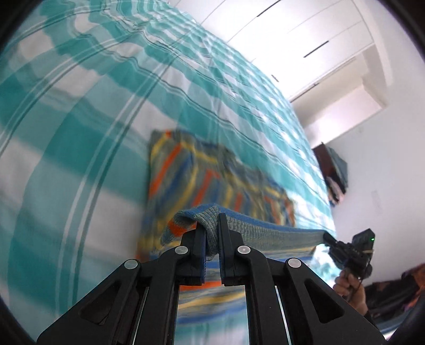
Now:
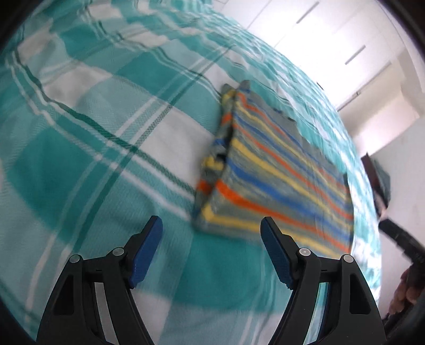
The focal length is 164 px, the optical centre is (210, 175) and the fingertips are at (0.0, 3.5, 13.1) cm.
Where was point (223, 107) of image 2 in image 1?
[151, 168]
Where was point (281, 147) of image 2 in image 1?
[212, 196]
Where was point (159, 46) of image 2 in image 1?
[83, 97]
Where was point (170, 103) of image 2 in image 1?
[100, 181]
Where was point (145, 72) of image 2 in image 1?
[71, 144]
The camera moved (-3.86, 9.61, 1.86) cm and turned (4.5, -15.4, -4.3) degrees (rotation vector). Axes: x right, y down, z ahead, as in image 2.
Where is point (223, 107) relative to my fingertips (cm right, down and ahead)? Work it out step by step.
Match in image 1: (151, 168)
Lens distortion: small
With the camera's turn undone = (151, 168) rotated by (-4.5, 15.4, 4.3) degrees = (198, 178)
Disparity in y = 178 - 107 = 71 px
Pixels from centre = 178 - 175 = 3 px
Depth = (focal length * move down - pixels from centre * move ahead) / disparity = (164 * 9.61 - 3 * 1.86) / 71 = (1576.04 - 5.58) / 71 = 1570.46 / 71 = 22.1 cm
Right of the camera ~ 1.9 cm
Down from the camera ~ -9.8 cm
From the fingertips = (right, down, depth) - fingertips = (1.9, -9.8, 22.1) - (0.0, 3.5, 13.1) = (1.9, -13.3, 9.0) cm
Would closing now pinch that exact spot? no
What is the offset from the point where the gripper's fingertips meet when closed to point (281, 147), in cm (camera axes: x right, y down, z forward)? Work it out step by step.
Match in image 1: (212, 196)
Lens distortion: small
With the camera's turn undone = (212, 196) rotated by (-4.5, 15.4, 4.3) degrees = (255, 212)
Disparity in y = 212 - 147 = 65 px
Pixels from centre = 212 - 175 = 37 px
Depth = (focal length * move down - pixels from centre * move ahead) / disparity = (164 * 9.61 - 37 * 1.86) / 65 = (1576.04 - 68.82) / 65 = 1507.22 / 65 = 23.2 cm
Right of the camera ~ 10.9 cm
Down from the camera ~ -4.3 cm
From the fingertips = (right, down, depth) - fingertips = (10.9, -4.3, 23.2) - (0.0, 3.5, 13.1) = (10.9, -7.8, 10.1) cm
Would closing now pinch that exact spot? no
